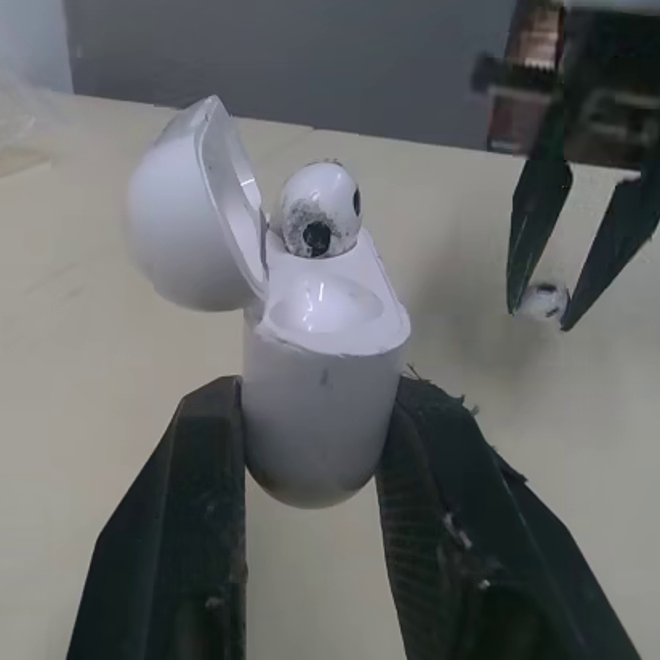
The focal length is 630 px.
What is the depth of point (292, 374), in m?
0.073
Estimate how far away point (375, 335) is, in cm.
7.3
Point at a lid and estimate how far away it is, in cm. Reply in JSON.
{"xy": [197, 226], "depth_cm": 6.9}
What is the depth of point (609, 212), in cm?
20.2
